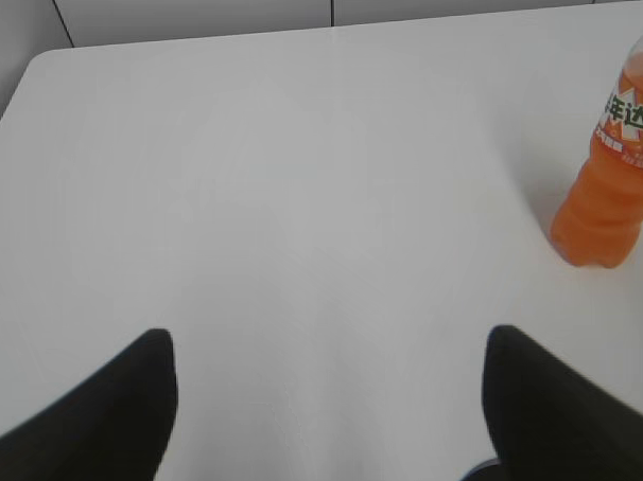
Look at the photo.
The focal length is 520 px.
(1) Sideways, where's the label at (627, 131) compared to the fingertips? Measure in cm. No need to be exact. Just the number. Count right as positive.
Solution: 19
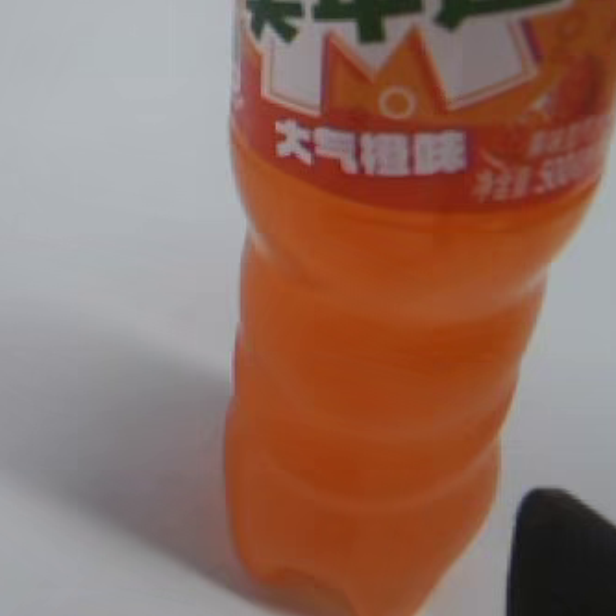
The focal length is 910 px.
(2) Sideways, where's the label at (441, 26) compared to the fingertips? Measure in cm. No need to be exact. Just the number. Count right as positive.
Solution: 3
